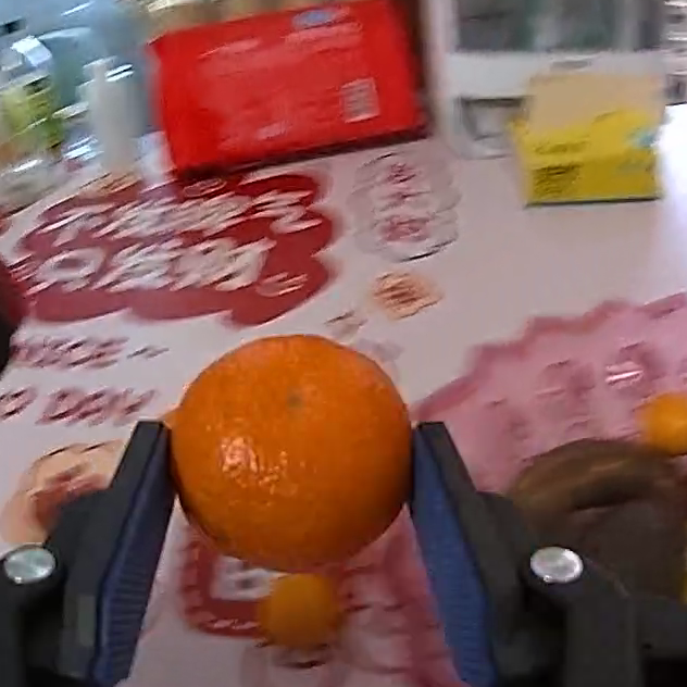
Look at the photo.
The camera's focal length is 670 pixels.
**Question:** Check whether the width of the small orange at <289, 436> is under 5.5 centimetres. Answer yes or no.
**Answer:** yes

